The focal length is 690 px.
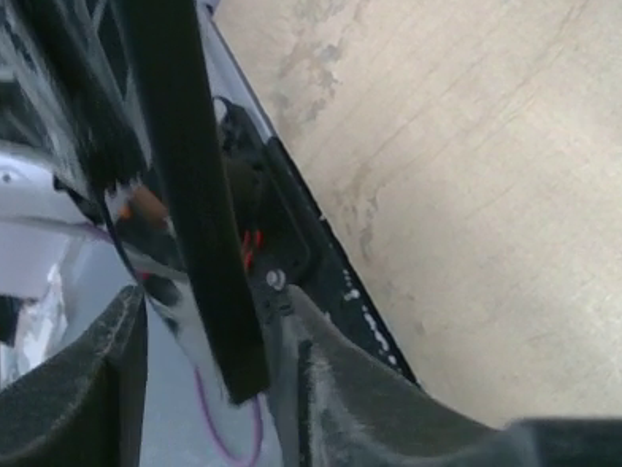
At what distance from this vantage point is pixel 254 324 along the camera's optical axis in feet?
0.461

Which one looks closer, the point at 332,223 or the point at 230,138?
the point at 332,223

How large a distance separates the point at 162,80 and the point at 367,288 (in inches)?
12.95

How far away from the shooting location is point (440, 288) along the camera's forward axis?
37.3 cm

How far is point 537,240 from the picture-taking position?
33.1cm

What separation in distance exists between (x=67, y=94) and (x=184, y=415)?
45.6 centimetres

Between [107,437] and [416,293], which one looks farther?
[416,293]

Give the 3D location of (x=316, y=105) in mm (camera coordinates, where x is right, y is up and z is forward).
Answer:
(2, 92, 499)

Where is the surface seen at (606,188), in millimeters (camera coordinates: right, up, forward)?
(123, 19, 308)

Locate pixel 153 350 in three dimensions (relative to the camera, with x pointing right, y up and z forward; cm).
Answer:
(-15.0, -11.0, 63.9)

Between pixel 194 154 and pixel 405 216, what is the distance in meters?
0.302

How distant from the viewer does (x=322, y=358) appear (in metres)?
0.103

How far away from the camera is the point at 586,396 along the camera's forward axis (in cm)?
29.8

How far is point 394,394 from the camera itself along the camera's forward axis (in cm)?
8.9

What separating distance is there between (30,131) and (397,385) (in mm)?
129

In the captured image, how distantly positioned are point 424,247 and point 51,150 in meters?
0.262

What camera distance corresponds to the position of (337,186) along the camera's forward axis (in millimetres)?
463

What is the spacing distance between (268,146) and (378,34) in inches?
5.05

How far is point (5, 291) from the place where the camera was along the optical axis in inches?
39.38

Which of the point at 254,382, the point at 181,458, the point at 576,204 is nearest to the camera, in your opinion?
the point at 254,382

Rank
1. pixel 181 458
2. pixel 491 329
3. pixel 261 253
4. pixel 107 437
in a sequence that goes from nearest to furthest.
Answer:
pixel 107 437 → pixel 491 329 → pixel 261 253 → pixel 181 458

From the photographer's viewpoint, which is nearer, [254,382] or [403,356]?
[254,382]

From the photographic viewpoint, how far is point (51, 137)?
0.153 metres
